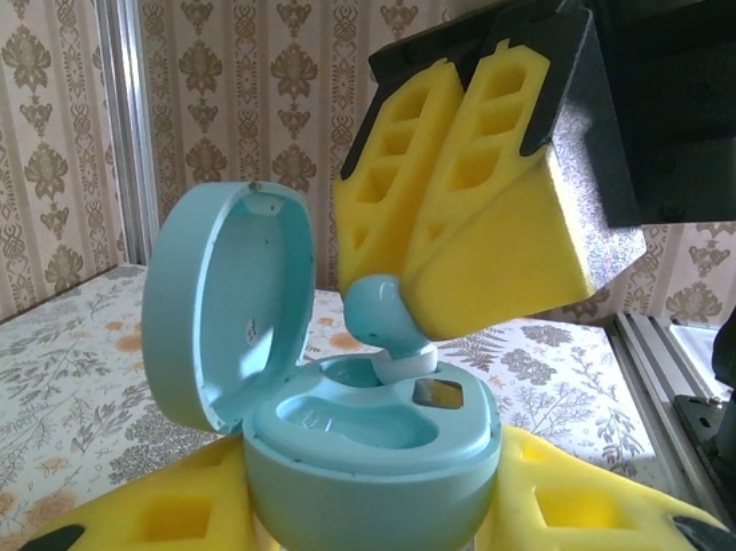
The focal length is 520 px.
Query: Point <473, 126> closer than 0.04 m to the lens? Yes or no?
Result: no
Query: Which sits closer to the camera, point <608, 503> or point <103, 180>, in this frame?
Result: point <608, 503>
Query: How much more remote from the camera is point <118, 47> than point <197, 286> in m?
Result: 0.657 m
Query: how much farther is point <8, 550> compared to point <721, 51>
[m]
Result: 0.215 m
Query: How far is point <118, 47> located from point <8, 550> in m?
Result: 0.647 m
